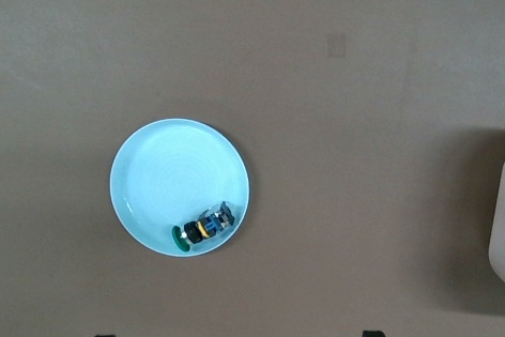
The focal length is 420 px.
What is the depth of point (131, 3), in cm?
52.0
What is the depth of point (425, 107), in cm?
52.8
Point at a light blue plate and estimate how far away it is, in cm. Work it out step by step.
Position in the image: (176, 168)
Edges: (110, 187), (248, 187)
Size in pixels = 248 − 110 = 138 px
Real size ≈ 18.6 cm
Depth = focal length × real size / size in pixels = 420 × 18.6 / 138 = 56.6 cm
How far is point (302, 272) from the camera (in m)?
0.578
